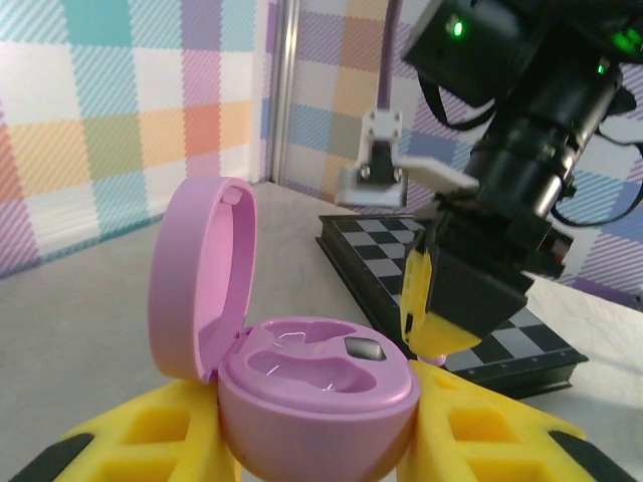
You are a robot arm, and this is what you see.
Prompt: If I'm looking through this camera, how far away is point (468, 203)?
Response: The depth is 21.8 cm.

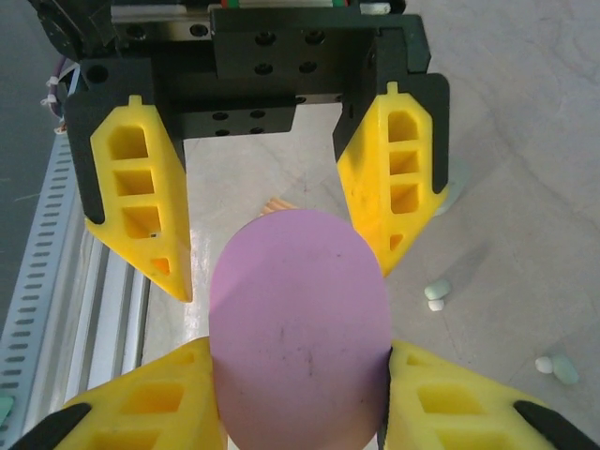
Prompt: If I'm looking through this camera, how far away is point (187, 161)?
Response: The depth is 39.5 cm.

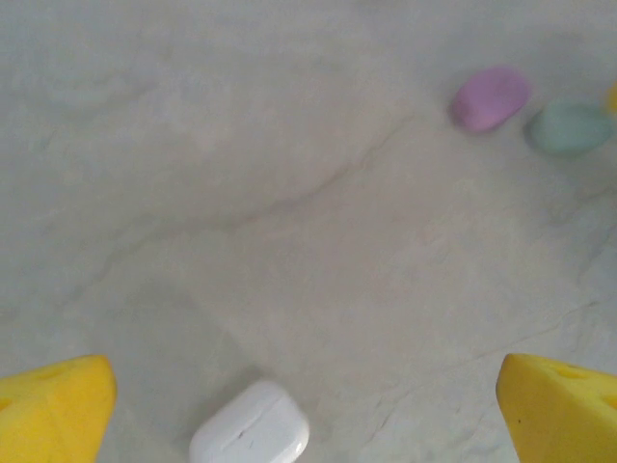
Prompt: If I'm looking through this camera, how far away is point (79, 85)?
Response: The depth is 27.0 cm.

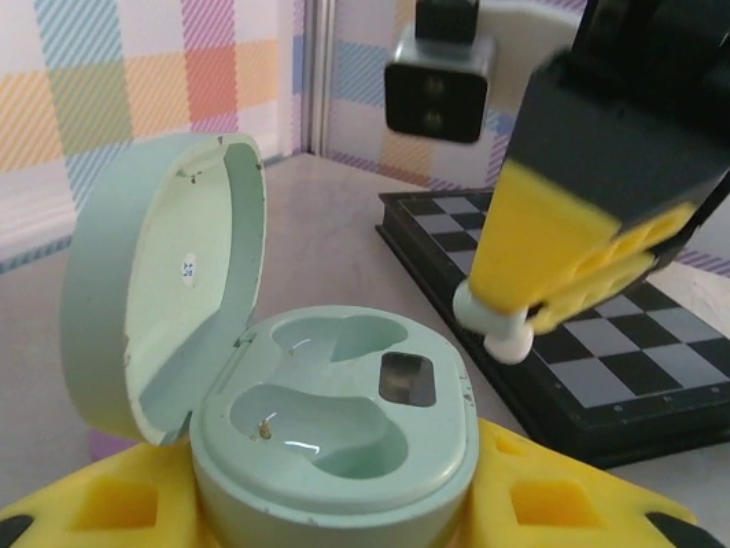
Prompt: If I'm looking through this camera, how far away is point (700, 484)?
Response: The depth is 35.7 cm.

